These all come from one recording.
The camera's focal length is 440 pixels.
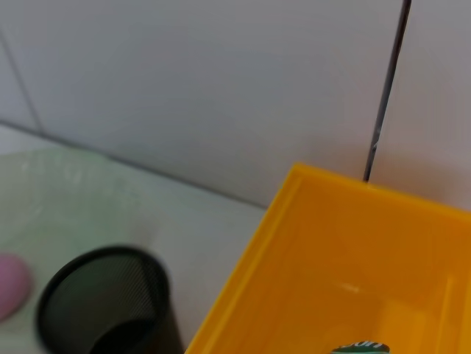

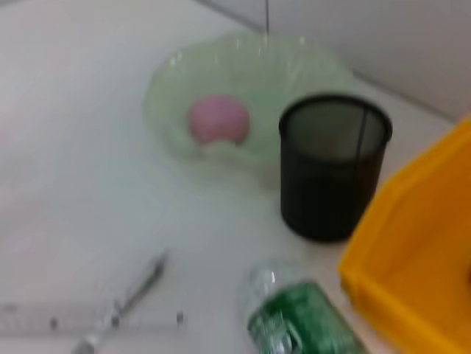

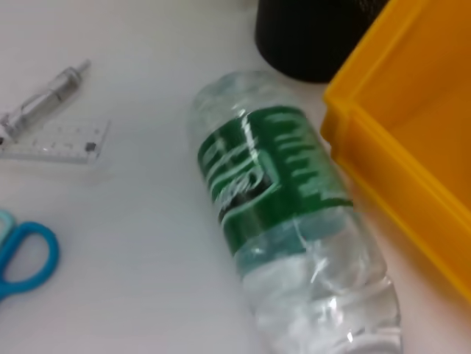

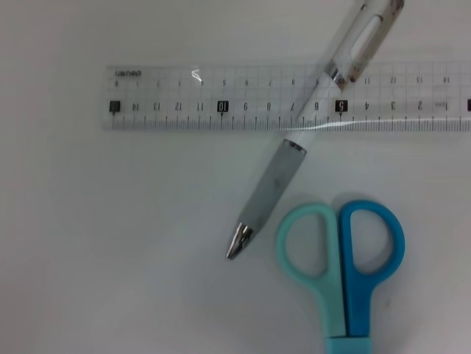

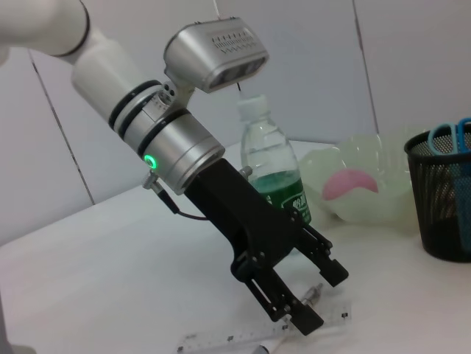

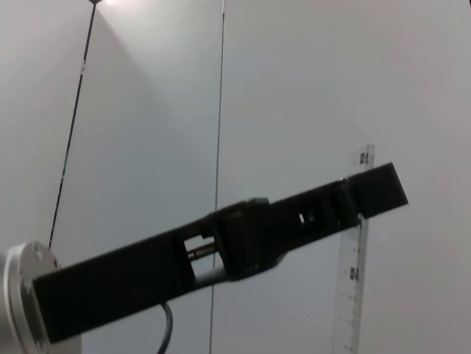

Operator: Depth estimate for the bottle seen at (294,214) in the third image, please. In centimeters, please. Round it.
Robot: 17 cm.
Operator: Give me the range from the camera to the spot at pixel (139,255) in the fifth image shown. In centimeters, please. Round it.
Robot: 61 cm.
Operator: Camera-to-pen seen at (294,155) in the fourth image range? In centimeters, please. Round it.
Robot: 19 cm.
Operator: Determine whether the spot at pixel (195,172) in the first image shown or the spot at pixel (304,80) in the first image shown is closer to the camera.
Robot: The spot at pixel (304,80) in the first image shown.
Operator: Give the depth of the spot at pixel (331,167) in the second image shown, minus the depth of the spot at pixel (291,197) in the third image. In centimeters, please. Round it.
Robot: 14 cm.
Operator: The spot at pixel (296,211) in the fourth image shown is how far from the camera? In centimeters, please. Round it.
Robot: 19 cm.
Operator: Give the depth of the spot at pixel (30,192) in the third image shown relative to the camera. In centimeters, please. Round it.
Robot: 23 cm.
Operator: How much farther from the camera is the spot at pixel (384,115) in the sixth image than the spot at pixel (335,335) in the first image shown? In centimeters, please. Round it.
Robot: 24 cm.
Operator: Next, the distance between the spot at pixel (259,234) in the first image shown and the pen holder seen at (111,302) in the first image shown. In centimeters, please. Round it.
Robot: 13 cm.
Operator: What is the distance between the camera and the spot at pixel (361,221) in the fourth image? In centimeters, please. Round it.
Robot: 19 cm.
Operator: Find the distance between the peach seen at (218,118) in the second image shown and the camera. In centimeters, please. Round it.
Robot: 44 cm.
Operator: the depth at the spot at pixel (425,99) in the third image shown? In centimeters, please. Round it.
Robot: 26 cm.
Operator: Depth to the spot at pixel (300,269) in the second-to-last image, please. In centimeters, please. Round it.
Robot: 46 cm.
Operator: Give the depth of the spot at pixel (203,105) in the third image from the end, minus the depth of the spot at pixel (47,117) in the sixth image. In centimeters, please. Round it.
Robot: -73 cm.
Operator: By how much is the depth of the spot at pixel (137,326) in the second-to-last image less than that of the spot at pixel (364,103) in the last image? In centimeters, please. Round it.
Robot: 18 cm.
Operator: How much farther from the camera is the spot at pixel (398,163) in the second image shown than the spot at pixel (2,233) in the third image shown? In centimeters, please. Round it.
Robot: 23 cm.
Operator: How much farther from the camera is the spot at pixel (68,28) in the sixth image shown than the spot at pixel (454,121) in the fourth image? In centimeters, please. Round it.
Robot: 84 cm.
